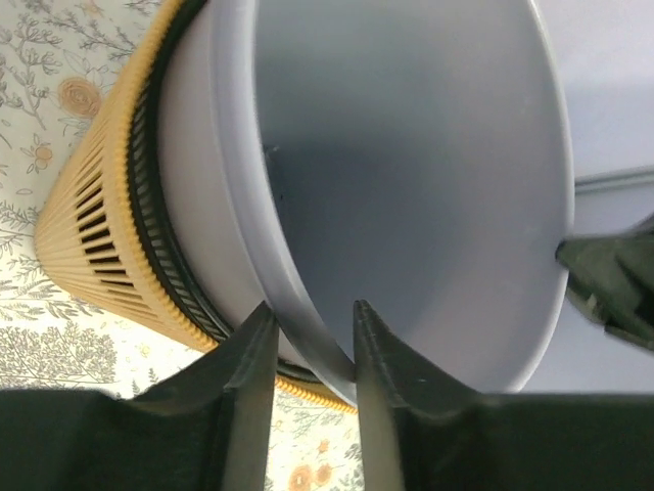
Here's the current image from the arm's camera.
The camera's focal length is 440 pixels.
Input: Is pixel column 282, row 320 nearer to the camera than pixel column 423, row 95, or the other way round? Tell me briefly.
Output: Going with pixel column 282, row 320.
Input: How far is pixel column 282, row 320 located from pixel column 257, row 372? Tell me briefly.
Output: ~3.9 cm
Input: Between pixel column 184, row 74 and pixel column 423, row 95, what's the distance? Tell me briefly.
Output: 17.5 cm or so.
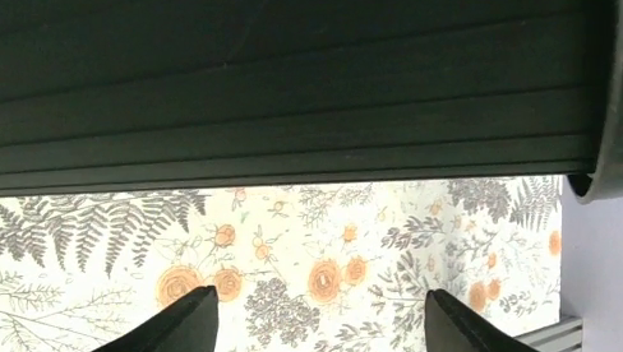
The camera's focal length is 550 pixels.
Input: Is pixel column 327, row 144 nearer to the camera than pixel column 161, row 170, or the other way round? Tell me briefly.
Output: Going with pixel column 327, row 144.
Input: How far is pixel column 317, row 344 located from pixel column 340, row 325? Tell me briefly.
Output: ~3.3 cm
Input: Between pixel column 261, row 309 and pixel column 161, row 170, what's the distance? Tell me briefly.
Output: 33.0 cm or so.
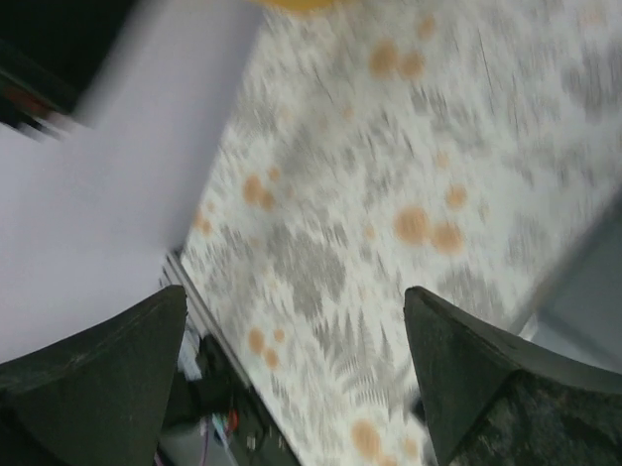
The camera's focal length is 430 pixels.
Input: Is pixel column 8, row 354 nearer to the camera than pixel column 503, row 389, or the other way round? Tell me briefly.
Output: Going with pixel column 503, row 389.
Input: How far is pixel column 8, row 354 located from pixel column 395, row 142? Tell me briefly.
Output: ~77.5 cm
Input: Between pixel column 503, row 389 and pixel column 463, row 385, what's the distance? Tell me briefly.
Output: 2.0 cm or so.
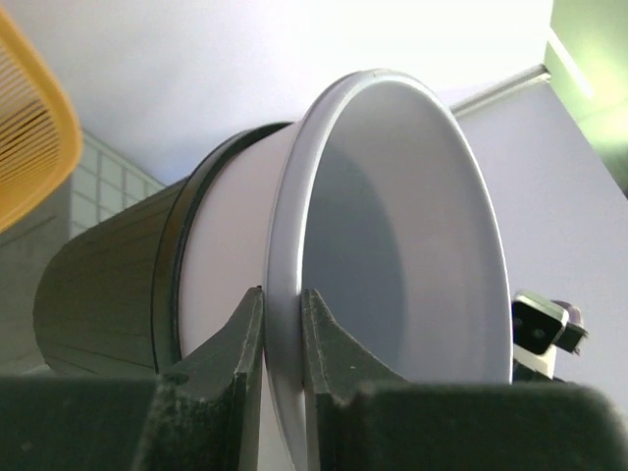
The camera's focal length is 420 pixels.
Input: Is pixel column 548, row 366 nearer to the camera than pixel column 480, row 104, or the other way round? Tell me briefly.
Output: Going with pixel column 548, row 366.
Input: How far is pixel column 548, row 366 located from pixel column 127, row 86? Tell me briefly.
Output: ~67.6 cm
Input: Between pixel column 197, row 229 and pixel column 123, row 185, what's the distance? Tell me briefly.
Output: 54.0 cm or so.
